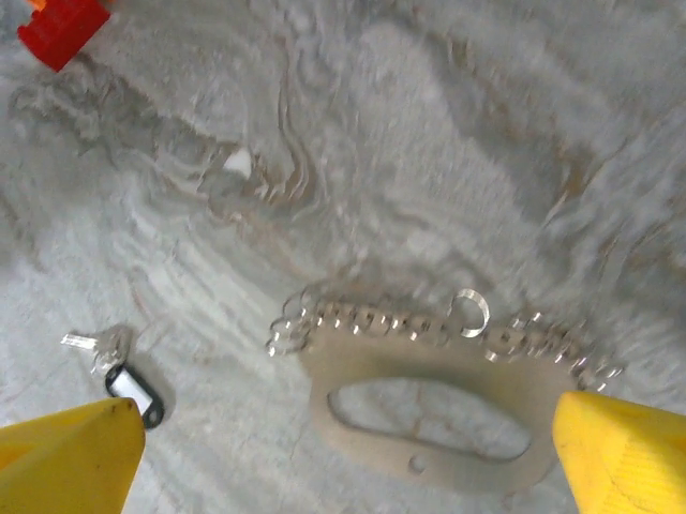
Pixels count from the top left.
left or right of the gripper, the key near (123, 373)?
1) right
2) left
2)
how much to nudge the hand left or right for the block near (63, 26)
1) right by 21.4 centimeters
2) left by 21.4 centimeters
2)
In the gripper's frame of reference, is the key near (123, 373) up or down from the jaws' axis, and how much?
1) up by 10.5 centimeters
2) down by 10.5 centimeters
2)
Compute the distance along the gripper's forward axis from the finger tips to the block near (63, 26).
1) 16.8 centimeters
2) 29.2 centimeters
2)
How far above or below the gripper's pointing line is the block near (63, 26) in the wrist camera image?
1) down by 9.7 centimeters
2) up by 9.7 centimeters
2)
